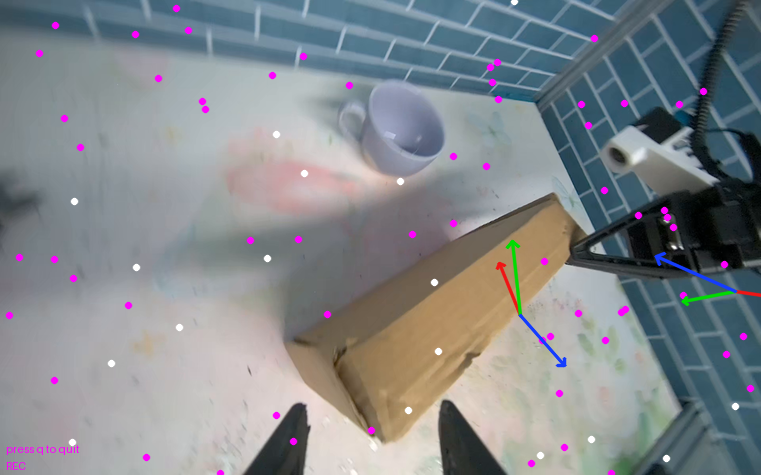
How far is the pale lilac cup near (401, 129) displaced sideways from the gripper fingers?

right: 4.7 cm

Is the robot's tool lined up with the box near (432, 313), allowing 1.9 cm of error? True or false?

false

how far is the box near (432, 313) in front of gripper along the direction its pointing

approx. 7.7 cm

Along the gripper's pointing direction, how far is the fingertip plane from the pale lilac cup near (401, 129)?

approx. 38.4 cm

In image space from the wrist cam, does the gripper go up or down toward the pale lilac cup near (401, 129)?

up

